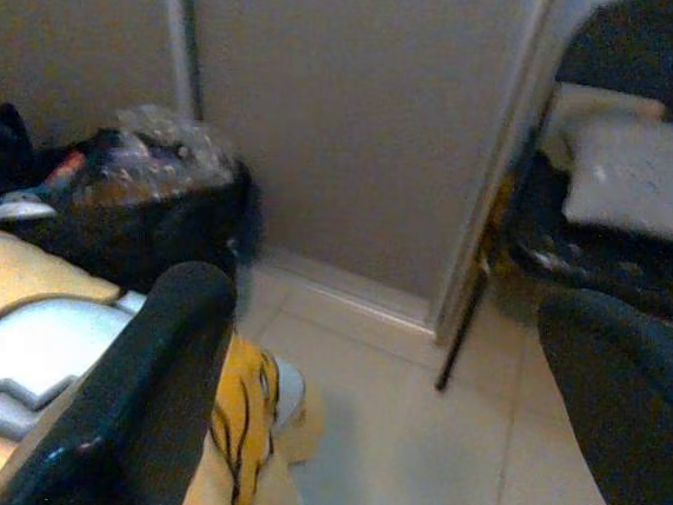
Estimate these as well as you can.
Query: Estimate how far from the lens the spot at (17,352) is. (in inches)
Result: 8.3
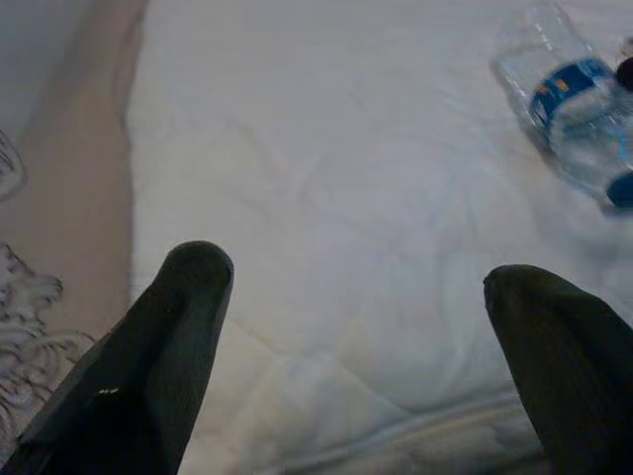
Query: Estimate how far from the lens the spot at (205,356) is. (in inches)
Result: 3.4
